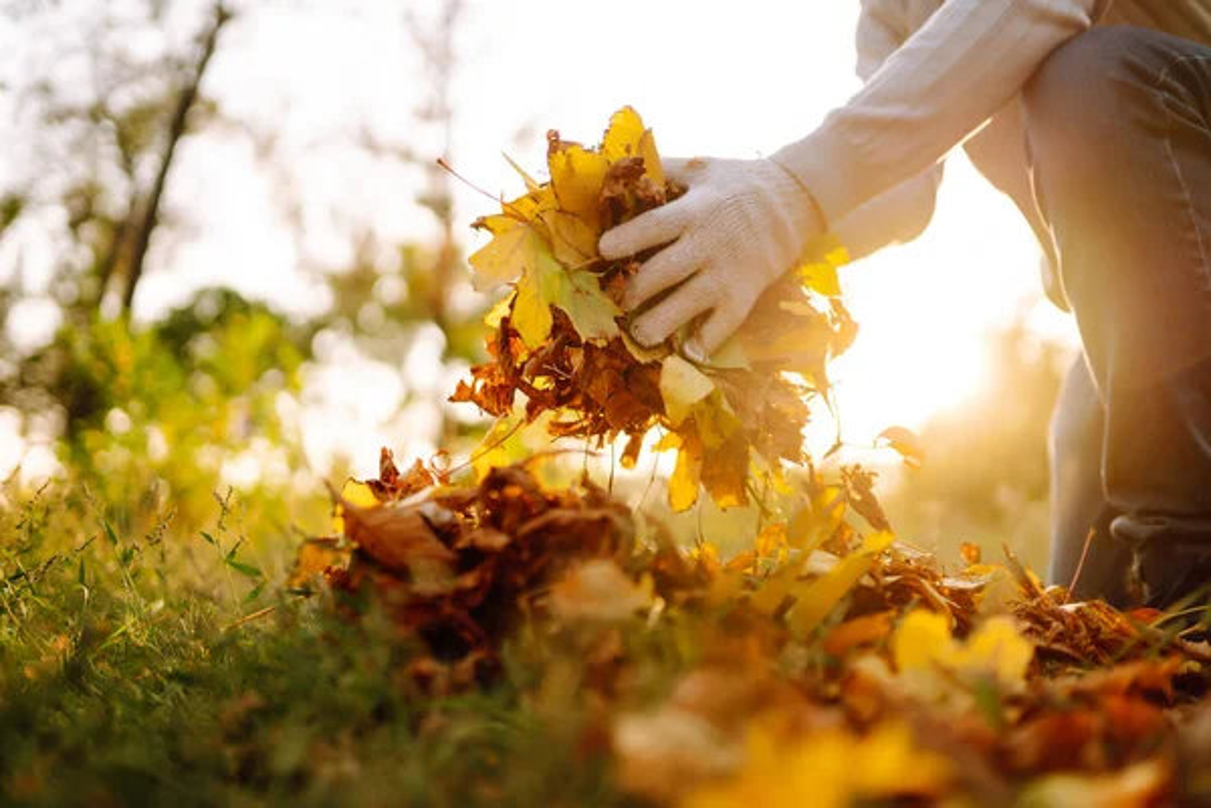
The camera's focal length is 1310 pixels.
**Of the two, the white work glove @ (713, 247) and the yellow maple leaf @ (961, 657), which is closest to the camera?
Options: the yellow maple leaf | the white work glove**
the yellow maple leaf

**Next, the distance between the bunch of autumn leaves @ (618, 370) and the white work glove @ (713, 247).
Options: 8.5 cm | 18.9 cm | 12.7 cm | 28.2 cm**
12.7 cm

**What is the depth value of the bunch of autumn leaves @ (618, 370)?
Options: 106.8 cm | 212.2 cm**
106.8 cm

